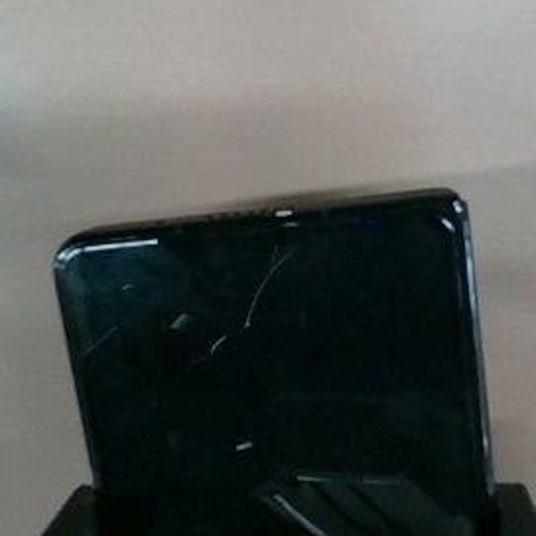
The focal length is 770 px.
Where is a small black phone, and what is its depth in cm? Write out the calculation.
Pixel: (278, 361)
Edges: (94, 468), (486, 432)
Size in pixels = √((486 − 94)² + (468 − 432)²) = 394 px
Real size ≈ 7.0 cm
Distance from the camera = focal length × real size ÷ size in pixels = 770 × 7.0 ÷ 394 = 13.7 cm
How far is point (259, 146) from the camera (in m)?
0.161
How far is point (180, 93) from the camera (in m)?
0.158
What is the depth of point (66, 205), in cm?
16.1
